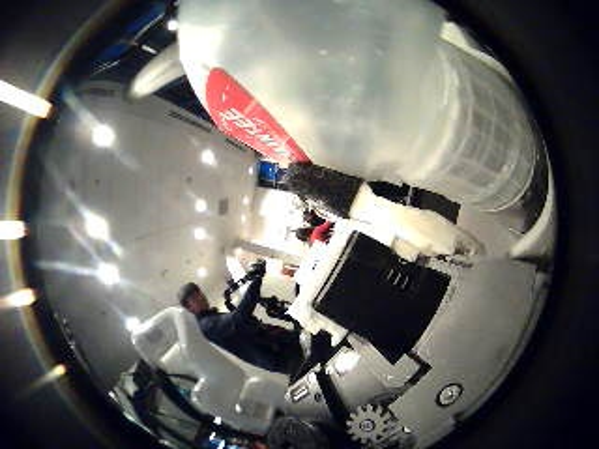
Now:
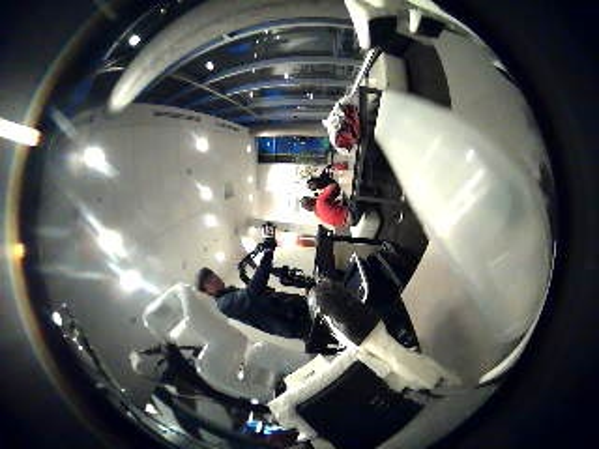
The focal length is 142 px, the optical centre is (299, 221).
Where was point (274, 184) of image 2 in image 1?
[268, 209]
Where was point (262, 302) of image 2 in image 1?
[248, 330]
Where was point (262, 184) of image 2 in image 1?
[257, 207]
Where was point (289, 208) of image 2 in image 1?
[279, 236]
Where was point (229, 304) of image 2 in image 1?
[212, 326]
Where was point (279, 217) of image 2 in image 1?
[268, 243]
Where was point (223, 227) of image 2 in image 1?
[211, 242]
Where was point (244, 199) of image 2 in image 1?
[236, 218]
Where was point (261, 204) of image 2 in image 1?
[252, 227]
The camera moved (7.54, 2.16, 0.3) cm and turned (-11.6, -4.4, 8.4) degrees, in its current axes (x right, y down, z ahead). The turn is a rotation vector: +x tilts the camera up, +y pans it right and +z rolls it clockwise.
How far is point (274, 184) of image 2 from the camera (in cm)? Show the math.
Match in image 1: (268, 209)
Lens distortion: small
Corrected for the turn = (268, 209) rotated by (11.6, 4.4, -8.4) degrees = (275, 184)
Parallax in x = 275 − 274 = 1 px, too small to triangulate
Depth ≈ 616.8 cm
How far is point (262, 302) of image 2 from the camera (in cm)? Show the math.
Match in image 1: (248, 330)
Lens distortion: too large to triangulate
Depth ≈ 87.0 cm
